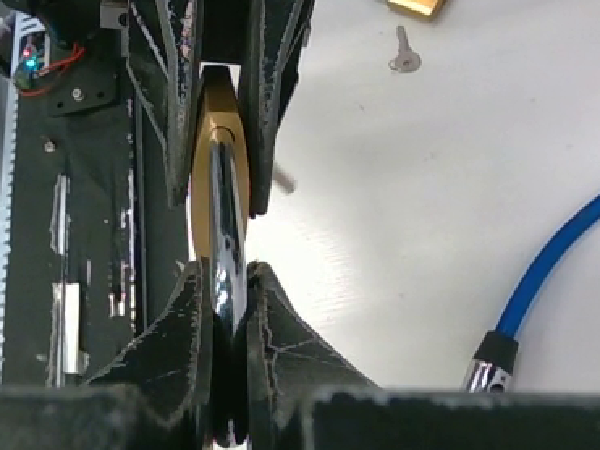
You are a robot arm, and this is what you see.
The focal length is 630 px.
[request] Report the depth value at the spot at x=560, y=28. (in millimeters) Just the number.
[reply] 479
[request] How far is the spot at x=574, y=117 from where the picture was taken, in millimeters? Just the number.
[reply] 454
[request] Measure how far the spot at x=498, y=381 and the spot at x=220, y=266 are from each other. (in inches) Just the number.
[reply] 12.1
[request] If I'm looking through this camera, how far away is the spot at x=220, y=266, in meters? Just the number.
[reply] 0.119
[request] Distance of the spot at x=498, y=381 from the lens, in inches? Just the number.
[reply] 15.2
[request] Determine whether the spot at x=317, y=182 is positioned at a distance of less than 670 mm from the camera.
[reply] Yes.
